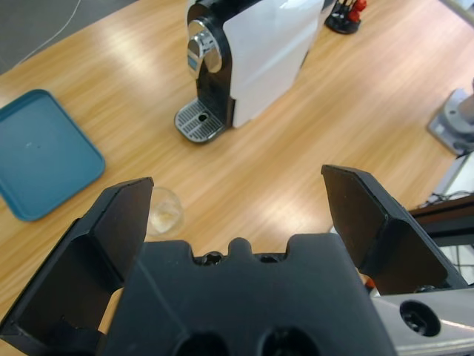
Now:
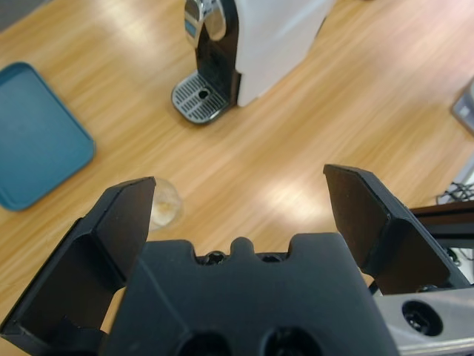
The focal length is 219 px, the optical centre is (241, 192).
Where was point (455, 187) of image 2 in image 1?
[436, 197]
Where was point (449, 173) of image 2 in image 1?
[428, 184]
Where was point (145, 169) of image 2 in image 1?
hidden
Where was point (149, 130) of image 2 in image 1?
[154, 149]
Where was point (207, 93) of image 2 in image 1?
[205, 117]
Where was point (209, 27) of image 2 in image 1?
[207, 62]
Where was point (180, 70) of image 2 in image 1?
[182, 96]
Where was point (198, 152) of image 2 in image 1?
[198, 167]
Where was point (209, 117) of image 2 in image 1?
[208, 137]
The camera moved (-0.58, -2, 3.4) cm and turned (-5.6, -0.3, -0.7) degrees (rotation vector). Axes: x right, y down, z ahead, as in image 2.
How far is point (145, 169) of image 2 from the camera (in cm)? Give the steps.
Same point in image 1: hidden, so can't triangulate
Depth by eye ≈ 37.0 cm
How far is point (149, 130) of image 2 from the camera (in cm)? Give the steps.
Same point in image 1: (154, 149)
Lens distortion: small
Without the rotation = (154, 149) rotated by (5.6, 0.3, 0.7) degrees = (154, 125)
Parallax in x = 154 - 149 = 5 px, too small to triangulate
Depth by eye ≈ 38.3 cm
